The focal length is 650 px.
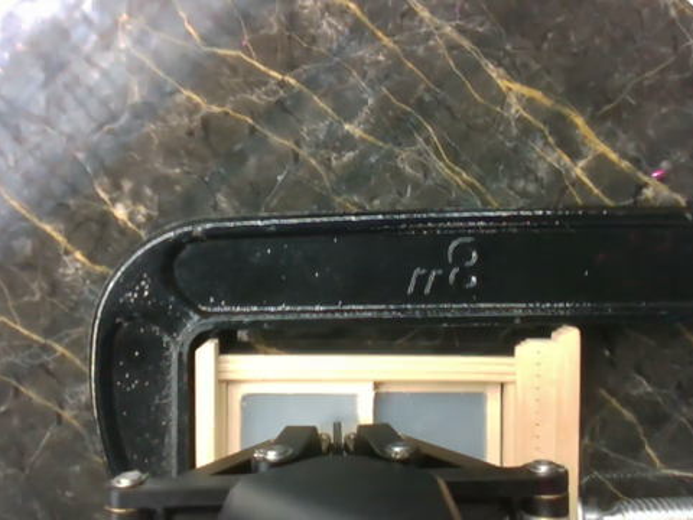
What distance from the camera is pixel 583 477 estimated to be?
272 mm

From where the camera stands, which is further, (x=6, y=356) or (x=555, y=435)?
(x=6, y=356)

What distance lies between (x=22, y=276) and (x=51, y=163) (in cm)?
4.8

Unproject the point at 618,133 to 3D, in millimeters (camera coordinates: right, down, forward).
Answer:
(110, -51, 264)

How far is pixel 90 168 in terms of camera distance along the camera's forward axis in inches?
10.56

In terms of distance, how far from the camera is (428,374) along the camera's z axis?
0.843 feet

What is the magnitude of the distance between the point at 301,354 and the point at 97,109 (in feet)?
0.426

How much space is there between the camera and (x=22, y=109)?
26.8 centimetres

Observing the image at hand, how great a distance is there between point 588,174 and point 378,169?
8.5 centimetres

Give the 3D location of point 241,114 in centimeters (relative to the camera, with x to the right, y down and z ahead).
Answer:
(-4.3, -5.9, 26.6)

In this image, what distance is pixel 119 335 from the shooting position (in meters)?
0.257

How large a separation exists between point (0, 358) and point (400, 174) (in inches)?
7.19

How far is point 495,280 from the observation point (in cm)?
25.5

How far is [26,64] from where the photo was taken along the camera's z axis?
0.874 feet

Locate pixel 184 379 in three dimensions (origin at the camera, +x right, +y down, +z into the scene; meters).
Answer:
(-0.062, 0.046, 0.251)

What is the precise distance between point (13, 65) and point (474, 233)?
0.650ft

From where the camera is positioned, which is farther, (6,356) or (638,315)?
(6,356)

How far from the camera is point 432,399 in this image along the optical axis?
267 mm

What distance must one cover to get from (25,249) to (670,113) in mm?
269

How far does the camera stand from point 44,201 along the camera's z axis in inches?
10.61
